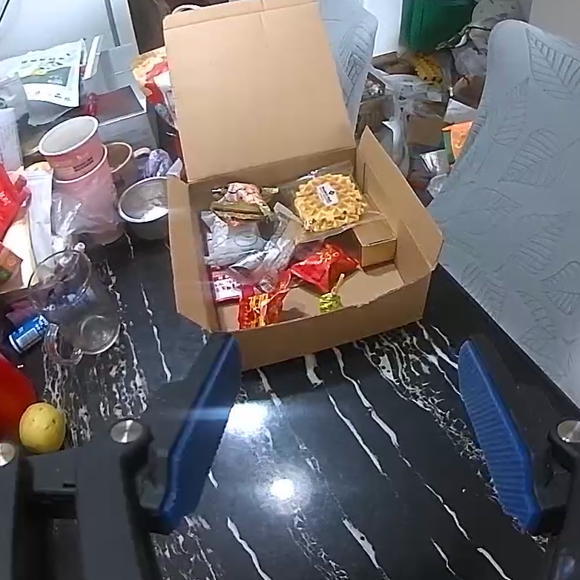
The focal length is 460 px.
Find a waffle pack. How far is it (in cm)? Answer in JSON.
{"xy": [329, 203], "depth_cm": 55.8}
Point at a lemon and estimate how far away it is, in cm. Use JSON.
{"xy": [41, 426], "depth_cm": 36.0}
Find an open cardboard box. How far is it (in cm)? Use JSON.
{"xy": [333, 337], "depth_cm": 47.4}
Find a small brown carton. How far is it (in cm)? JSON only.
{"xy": [375, 240], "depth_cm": 54.5}
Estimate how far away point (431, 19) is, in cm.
210.4
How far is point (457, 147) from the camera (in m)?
1.581
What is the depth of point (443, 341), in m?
0.498
